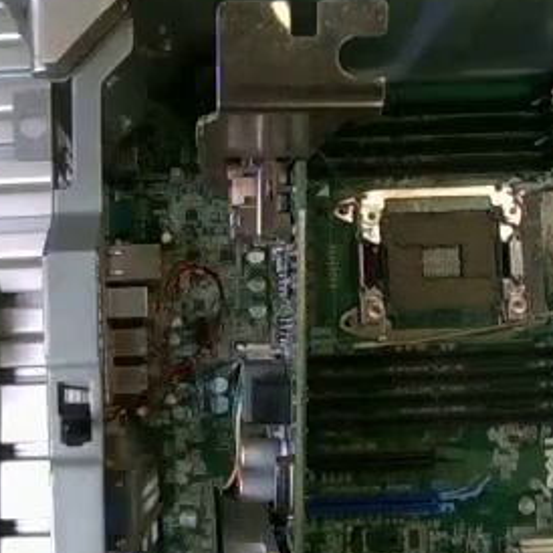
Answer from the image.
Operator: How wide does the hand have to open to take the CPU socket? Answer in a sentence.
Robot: I'd say 8.5 cm.
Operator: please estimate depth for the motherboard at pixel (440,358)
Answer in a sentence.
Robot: That's 38.5 cm.
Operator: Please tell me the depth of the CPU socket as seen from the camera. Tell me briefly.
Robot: 38.9 cm.
